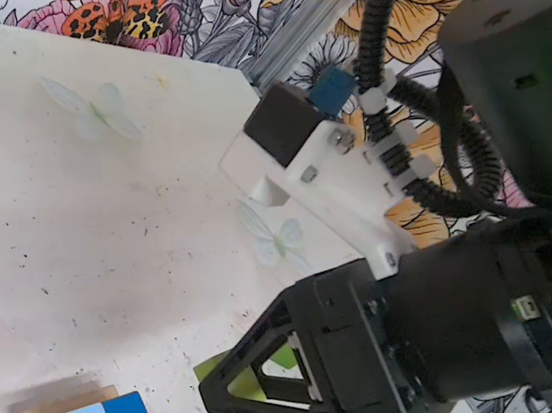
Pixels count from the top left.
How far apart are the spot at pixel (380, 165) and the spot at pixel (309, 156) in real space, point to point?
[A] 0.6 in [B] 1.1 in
[B] 1.1 in
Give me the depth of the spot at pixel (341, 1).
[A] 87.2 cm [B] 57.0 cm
[A] 87.2 cm
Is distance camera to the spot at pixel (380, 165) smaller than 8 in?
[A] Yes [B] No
[B] No
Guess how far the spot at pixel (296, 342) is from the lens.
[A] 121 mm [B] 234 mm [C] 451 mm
[B] 234 mm
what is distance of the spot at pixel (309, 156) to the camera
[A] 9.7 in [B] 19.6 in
[A] 9.7 in
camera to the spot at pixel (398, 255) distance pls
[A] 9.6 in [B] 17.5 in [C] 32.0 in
[A] 9.6 in
